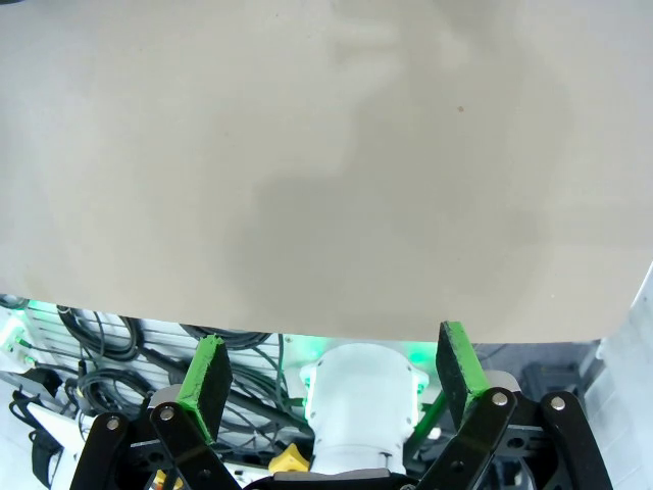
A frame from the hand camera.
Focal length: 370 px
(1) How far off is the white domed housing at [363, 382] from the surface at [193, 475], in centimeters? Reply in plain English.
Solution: Straight line: 40.5cm.
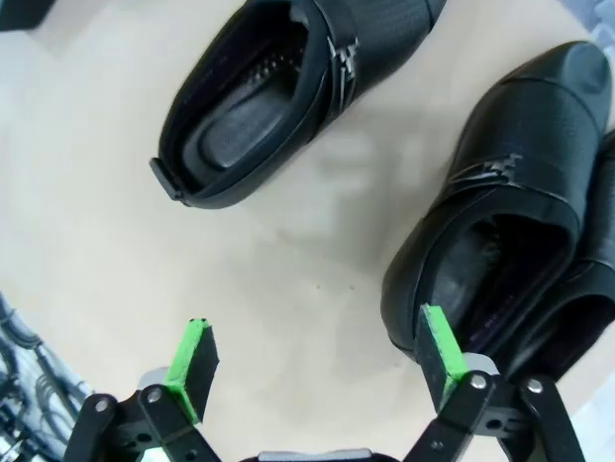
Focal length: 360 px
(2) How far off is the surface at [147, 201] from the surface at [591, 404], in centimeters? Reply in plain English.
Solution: Straight line: 50.1cm.
